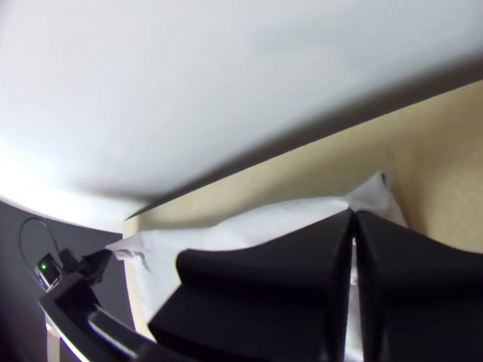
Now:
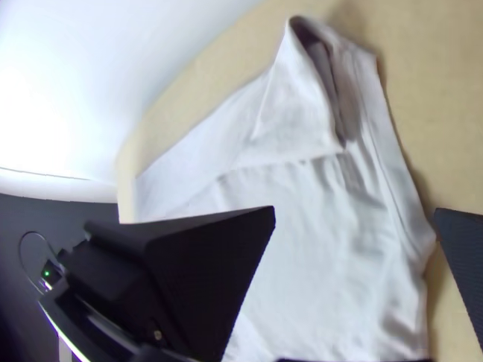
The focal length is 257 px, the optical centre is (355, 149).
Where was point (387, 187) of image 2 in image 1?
out of view
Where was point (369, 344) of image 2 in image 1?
out of view
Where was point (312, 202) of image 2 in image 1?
out of view
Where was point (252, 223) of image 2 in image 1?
on the gripper
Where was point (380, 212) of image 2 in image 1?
out of view
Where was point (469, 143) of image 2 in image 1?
out of view
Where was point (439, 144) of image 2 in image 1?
out of view
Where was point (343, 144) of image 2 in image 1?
out of view
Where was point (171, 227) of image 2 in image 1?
on the gripper
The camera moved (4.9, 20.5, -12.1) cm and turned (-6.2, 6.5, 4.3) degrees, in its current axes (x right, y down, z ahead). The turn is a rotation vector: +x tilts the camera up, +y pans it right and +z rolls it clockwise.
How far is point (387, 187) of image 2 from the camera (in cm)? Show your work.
In image 1: out of view, so can't triangulate
Estimated depth ≈ 21.1 cm
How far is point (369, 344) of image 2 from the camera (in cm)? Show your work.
In image 1: out of view, so can't triangulate
Estimated depth ≈ 19.6 cm
